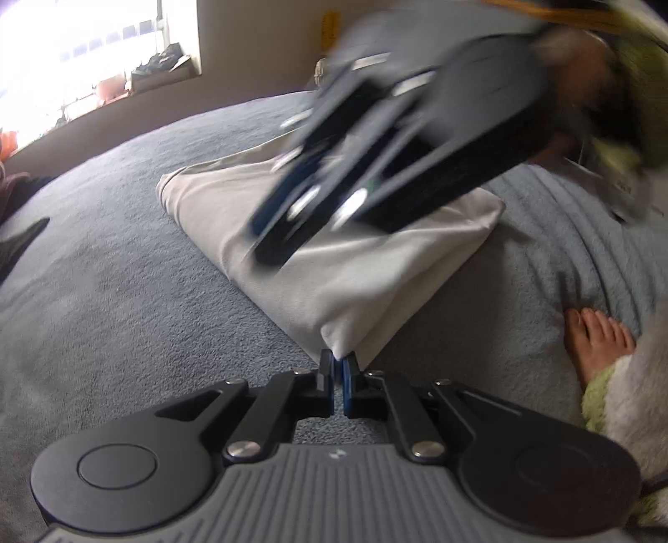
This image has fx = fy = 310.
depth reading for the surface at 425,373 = 18.1 cm
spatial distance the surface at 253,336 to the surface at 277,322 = 2.0 cm
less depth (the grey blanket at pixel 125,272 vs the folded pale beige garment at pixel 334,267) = the folded pale beige garment
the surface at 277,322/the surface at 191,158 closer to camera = the surface at 277,322
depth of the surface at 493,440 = 6.0 cm
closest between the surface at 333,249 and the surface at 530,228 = the surface at 333,249
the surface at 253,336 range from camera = 19.8 cm
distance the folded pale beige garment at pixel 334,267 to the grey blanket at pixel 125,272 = 20.2 cm
